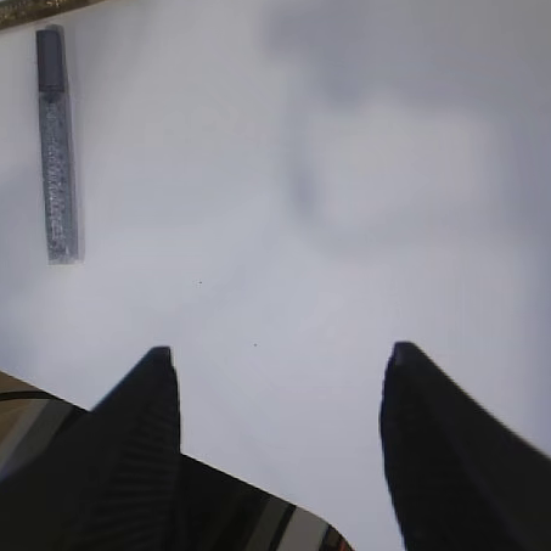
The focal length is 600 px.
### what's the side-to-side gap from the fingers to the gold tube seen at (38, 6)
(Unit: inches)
Left: 4.9 inches.

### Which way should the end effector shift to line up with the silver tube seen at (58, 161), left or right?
Left.

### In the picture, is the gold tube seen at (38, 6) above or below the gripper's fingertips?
Above.

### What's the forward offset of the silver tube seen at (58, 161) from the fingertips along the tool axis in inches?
Roughly 9.1 inches.

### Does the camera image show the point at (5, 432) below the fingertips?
Yes.

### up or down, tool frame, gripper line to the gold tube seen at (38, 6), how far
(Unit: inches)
Up: 2.0 inches.

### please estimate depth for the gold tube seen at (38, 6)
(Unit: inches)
Roughly 13.0 inches.

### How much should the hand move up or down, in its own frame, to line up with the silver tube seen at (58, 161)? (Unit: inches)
Down: 1.1 inches.

